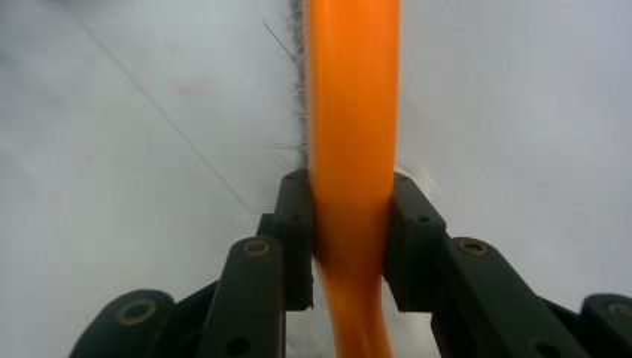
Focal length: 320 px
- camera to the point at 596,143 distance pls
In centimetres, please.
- 12.8 cm from the camera.
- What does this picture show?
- A dark two-jawed gripper is holding an orange brush with dark bristles above a pale surface.
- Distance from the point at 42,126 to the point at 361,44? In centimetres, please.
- Best guess: 20.4 cm.
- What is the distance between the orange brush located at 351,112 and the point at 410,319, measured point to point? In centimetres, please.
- Roughly 9.6 cm.
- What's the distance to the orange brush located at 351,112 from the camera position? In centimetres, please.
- Approximately 8.1 cm.
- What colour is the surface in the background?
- The surface is light grey.
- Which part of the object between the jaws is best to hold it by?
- Handle
